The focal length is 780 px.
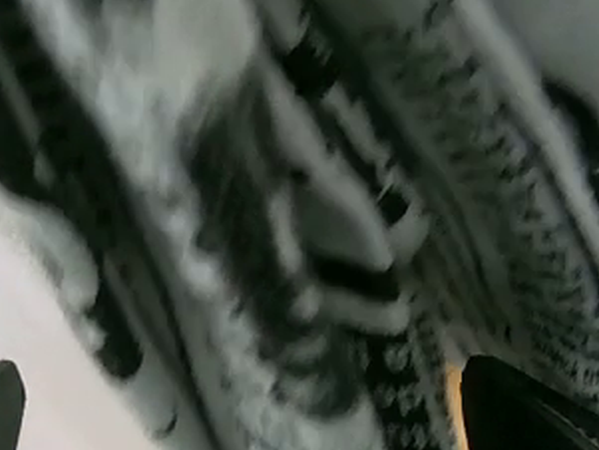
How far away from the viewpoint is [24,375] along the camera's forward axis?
547 millimetres

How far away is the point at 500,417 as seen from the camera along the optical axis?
12.6cm

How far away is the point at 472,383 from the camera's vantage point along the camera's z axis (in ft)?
0.457

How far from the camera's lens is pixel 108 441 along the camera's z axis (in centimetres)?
57.8

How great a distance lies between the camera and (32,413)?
1.800ft

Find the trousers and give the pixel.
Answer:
[383,200]

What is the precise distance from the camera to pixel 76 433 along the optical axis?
56.5cm

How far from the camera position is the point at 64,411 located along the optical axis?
1.840 ft

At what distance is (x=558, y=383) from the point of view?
116 millimetres
